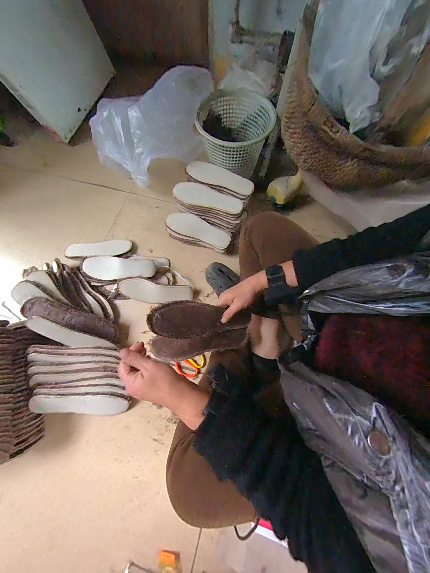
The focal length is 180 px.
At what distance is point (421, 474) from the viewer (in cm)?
9.5

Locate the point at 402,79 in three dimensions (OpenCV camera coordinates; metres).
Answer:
(0.356, -0.393, 0.344)

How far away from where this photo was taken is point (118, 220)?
28.96 inches

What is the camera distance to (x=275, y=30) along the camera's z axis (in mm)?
732

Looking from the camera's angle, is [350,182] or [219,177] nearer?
[350,182]

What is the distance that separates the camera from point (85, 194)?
2.523ft

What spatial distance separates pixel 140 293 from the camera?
0.615 metres

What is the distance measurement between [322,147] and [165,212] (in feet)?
1.834

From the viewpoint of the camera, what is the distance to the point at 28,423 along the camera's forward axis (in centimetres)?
50.0

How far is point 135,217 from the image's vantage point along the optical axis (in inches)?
29.48

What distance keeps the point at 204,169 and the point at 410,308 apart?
663mm

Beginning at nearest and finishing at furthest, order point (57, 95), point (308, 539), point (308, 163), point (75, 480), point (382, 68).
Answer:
point (308, 539), point (382, 68), point (308, 163), point (75, 480), point (57, 95)

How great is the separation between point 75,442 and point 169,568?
39.9 centimetres

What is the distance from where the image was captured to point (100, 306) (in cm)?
60.8

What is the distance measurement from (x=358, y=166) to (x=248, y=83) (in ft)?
2.291

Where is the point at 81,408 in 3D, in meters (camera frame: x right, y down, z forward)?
(-0.383, 0.352, 0.522)

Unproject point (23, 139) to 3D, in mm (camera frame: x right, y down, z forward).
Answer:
(-830, -634, 784)

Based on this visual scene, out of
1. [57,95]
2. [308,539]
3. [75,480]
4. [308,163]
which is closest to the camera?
[308,539]

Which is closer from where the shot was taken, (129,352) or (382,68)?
(129,352)

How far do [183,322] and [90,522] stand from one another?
2.128ft

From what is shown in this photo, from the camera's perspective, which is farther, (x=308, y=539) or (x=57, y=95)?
(x=57, y=95)

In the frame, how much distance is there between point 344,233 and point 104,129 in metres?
0.885

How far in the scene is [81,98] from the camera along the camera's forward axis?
2.438 feet
